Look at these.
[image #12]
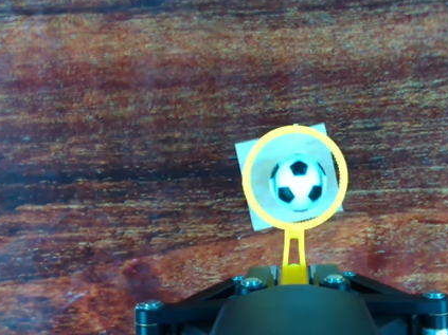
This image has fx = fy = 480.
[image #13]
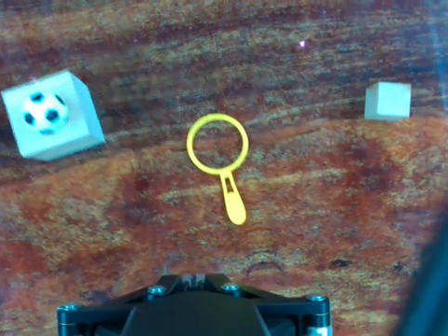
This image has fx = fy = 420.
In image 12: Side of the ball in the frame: right.
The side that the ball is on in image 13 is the left.
